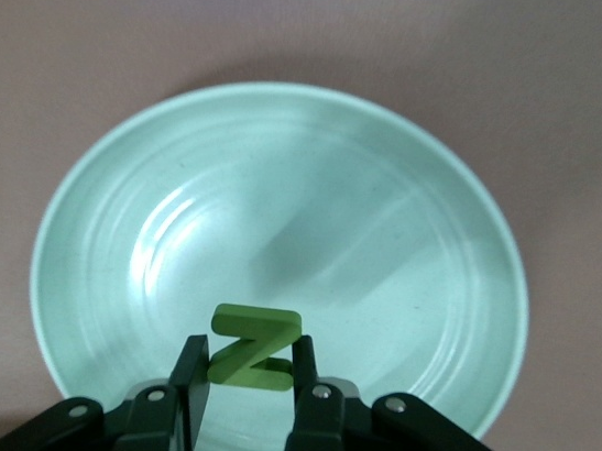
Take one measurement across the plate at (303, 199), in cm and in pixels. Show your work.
Real size ≈ 20.1 cm
Edges: (37, 234), (522, 270)
Size in the image = √((522 − 37)² + (270 − 234)²) = 486 px
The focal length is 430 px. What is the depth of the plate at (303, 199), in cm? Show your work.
Distance from the camera = focal length × real size ÷ size in the image = 430 × 20.1 ÷ 486 = 17.8 cm
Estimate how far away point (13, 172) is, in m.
0.183
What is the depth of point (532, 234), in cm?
17.1
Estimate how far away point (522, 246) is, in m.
0.173
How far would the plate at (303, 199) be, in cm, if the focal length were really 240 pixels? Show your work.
Distance from the camera = focal length × real size ÷ size in the image = 240 × 20.1 ÷ 486 = 9.9 cm
